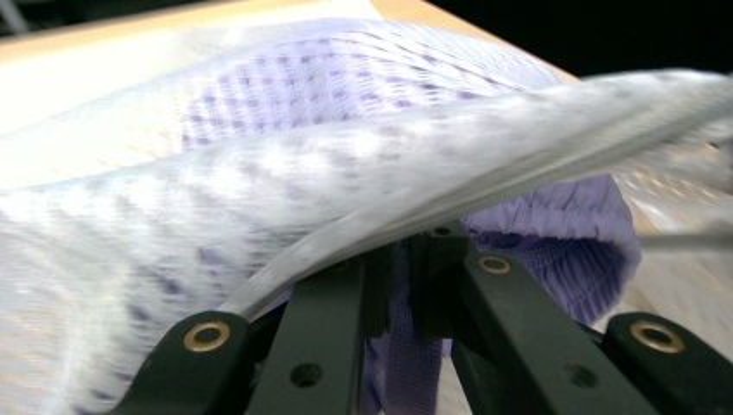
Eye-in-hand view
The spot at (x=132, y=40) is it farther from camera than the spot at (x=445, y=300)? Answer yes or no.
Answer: yes
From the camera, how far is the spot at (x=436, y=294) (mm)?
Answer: 85 millimeters
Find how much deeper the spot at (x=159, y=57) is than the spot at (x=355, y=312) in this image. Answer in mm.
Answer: 241 millimeters
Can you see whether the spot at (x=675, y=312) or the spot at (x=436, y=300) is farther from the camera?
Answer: the spot at (x=675, y=312)
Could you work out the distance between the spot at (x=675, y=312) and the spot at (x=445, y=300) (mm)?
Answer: 175 millimeters
